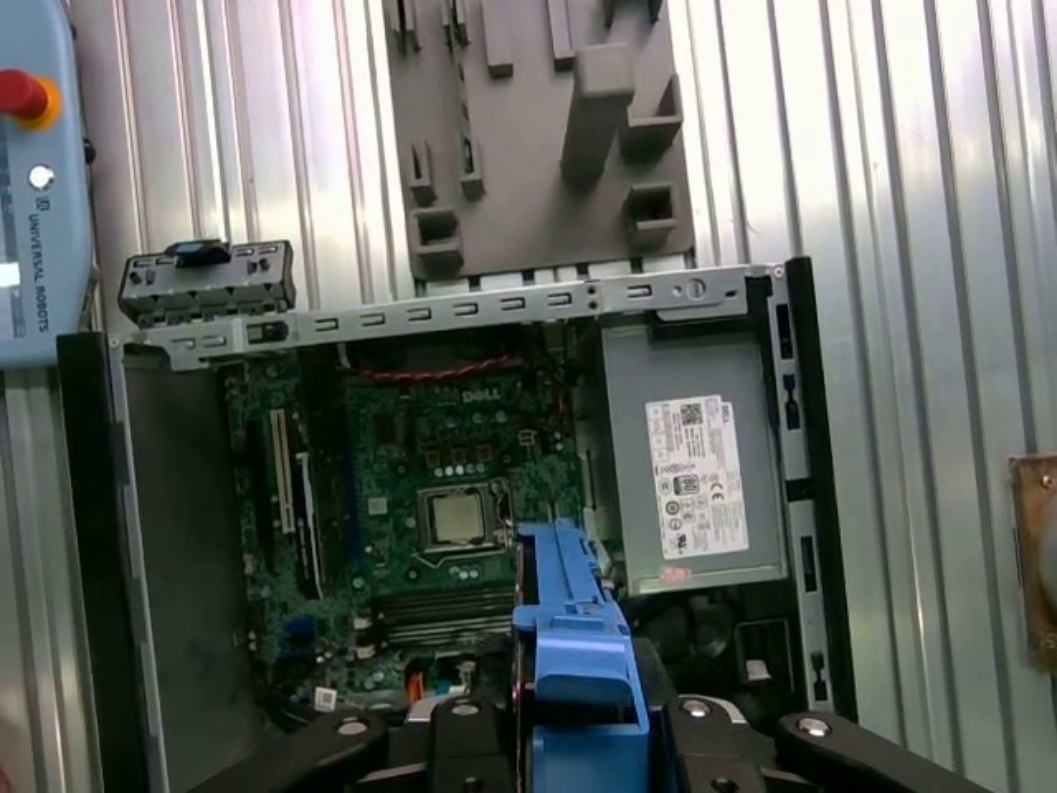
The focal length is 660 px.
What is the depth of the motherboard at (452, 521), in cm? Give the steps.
True size ≈ 23.9 cm
Endpoints: (241, 541), (580, 509)
Size in the image = √((580 − 241)² + (541 − 509)²) = 341 px
Depth = focal length × true size ÷ size in the image = 660 × 23.9 ÷ 341 = 46.3 cm
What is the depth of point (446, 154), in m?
0.470
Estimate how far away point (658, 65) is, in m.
0.473
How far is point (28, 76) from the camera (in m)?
0.423
